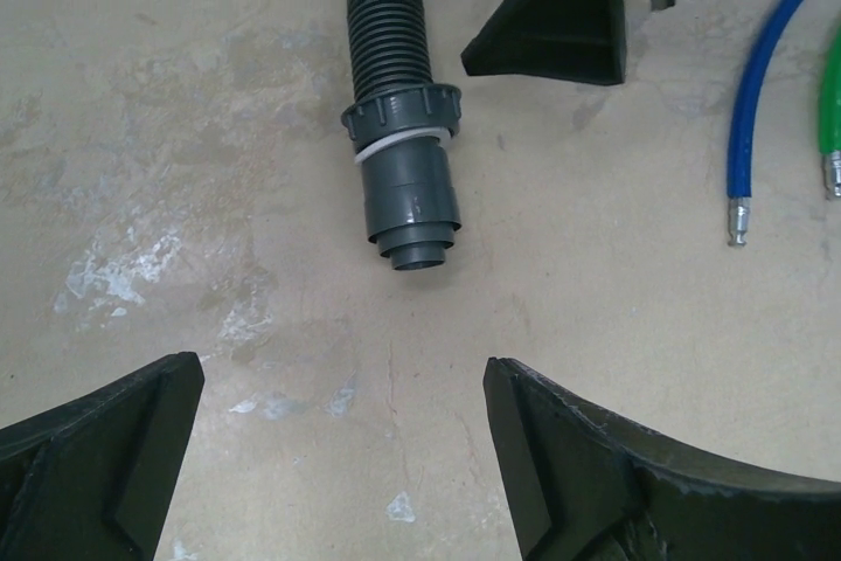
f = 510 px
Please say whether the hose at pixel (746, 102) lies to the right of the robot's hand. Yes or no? yes
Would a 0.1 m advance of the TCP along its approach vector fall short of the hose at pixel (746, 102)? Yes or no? yes
